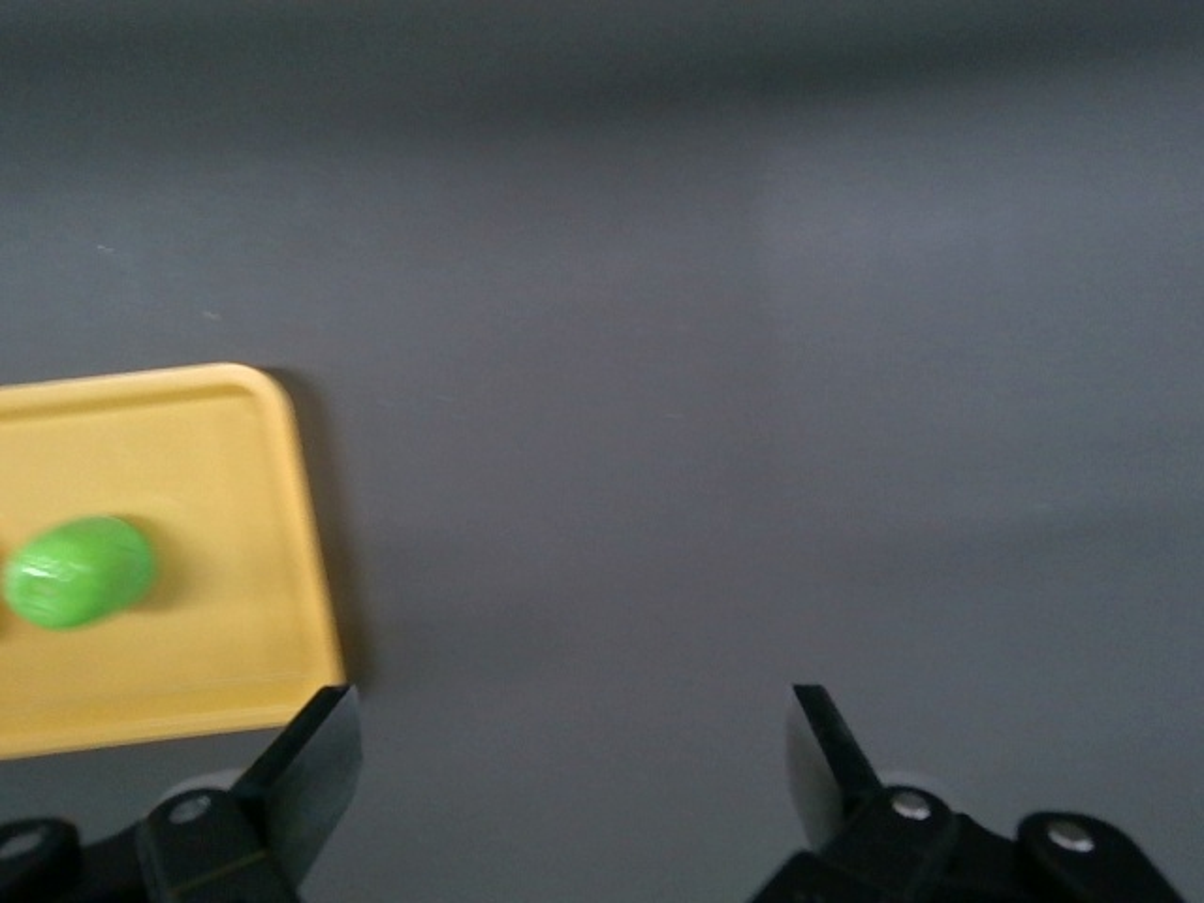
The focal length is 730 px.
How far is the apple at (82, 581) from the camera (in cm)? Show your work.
True span ~ 7.0 cm
Edge pixels: (60, 526), (97, 619)
Span in pixels = sqrt((97 - 60)**2 + (619 - 526)**2) = 100 px
Distance = focal length * true span / span in pixels = 730 * 7.0 / 100 = 51.1 cm
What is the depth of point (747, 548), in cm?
55.4
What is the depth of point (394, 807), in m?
0.581
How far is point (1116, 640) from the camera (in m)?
0.579
